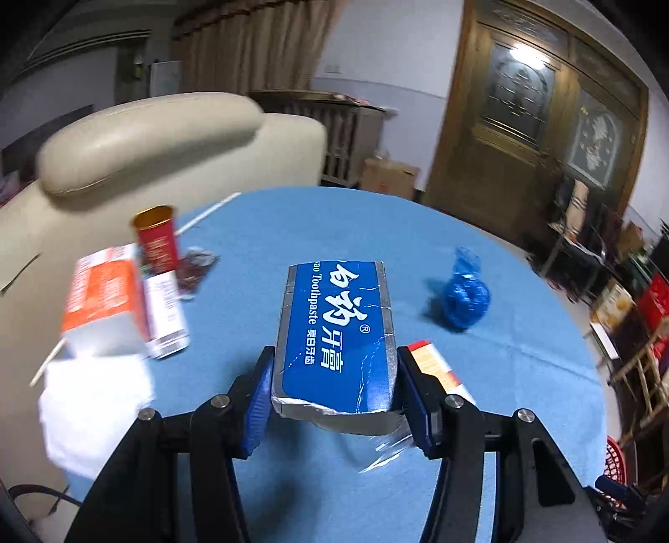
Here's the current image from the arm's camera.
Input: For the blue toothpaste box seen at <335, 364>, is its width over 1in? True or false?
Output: True.
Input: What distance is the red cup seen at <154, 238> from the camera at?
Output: Around 0.266m.
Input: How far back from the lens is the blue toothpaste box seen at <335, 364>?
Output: Around 0.102m.
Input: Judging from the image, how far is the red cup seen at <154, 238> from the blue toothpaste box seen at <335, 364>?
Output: Around 0.297m.
